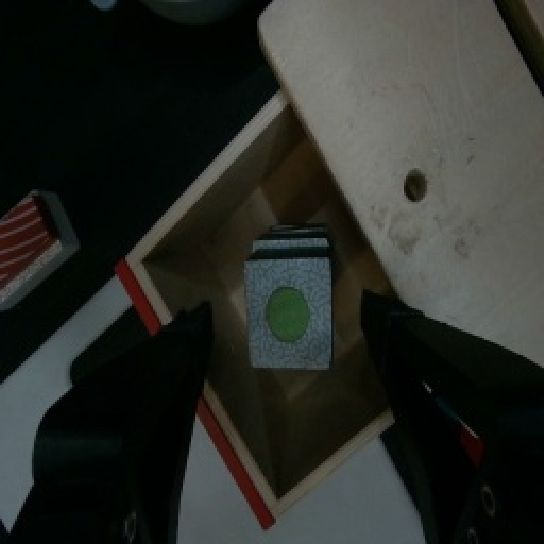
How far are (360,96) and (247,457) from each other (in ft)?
0.423

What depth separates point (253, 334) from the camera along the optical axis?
15.2 centimetres

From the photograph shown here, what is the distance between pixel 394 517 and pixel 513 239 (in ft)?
0.627

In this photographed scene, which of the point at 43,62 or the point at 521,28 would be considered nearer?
the point at 521,28

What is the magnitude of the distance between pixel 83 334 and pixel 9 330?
2.60 inches

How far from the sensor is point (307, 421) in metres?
0.194

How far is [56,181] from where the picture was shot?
0.264m

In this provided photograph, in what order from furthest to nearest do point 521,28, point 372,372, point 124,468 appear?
point 372,372 > point 521,28 > point 124,468

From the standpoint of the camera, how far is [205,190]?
15.5 centimetres

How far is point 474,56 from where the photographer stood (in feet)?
0.424

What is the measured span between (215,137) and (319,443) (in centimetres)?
17.7

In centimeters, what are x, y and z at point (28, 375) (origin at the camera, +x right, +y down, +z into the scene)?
(-20.6, 6.4, 27.6)

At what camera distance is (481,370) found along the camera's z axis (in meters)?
0.081

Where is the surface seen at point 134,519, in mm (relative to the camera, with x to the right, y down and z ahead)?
(-31, 42, 74)

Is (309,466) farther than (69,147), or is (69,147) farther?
(69,147)

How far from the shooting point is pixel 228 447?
6.11 inches

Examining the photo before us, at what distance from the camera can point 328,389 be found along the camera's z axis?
0.208m

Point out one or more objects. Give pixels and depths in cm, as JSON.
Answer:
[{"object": "sushi roll", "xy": [296, 315], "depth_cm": 14.7}, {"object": "open drawer", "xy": [321, 417], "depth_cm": 18.5}]
